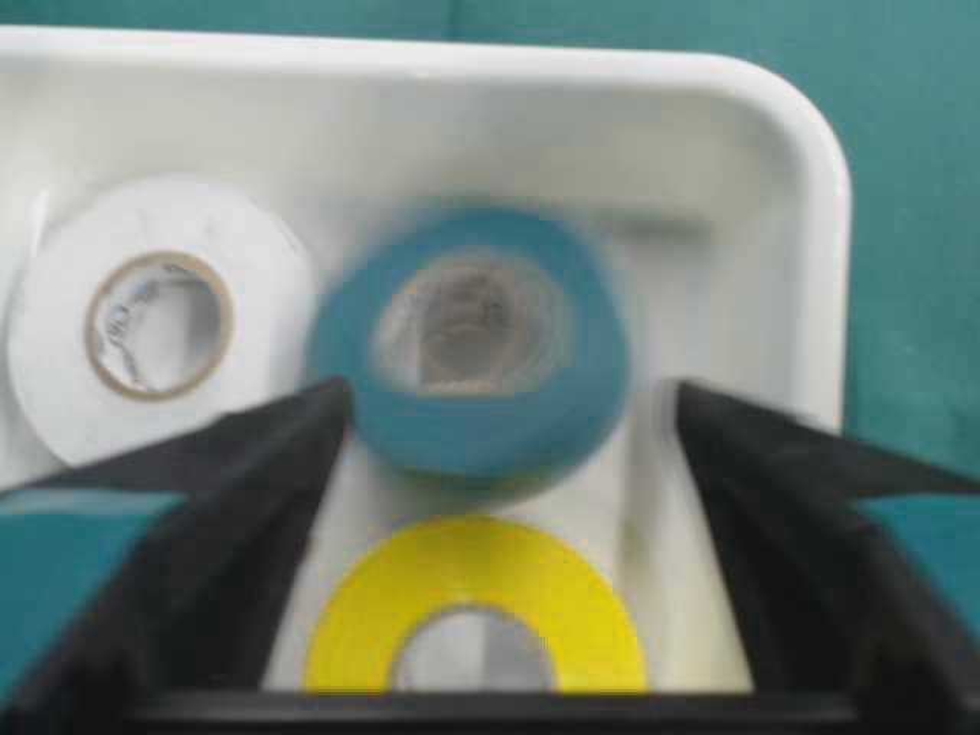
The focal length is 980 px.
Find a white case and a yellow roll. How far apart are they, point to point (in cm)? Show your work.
White case: pixel (461, 62), depth: about 19.8 cm
Yellow roll: pixel (473, 558), depth: about 20.7 cm
Difference in the image plane: about 10.3 cm
Depth difference = 20.7 - 19.8 = 0.9 cm
Straight-line distance = sqrt(difference in the image plane^2 + depth difference^2) = sqrt(10.3^2 + 0.9^2) = 10.3 cm
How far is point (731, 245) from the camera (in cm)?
22.5
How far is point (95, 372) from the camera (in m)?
0.221
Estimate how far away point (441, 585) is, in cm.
20.7
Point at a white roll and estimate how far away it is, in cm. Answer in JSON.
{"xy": [228, 230], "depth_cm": 22.4}
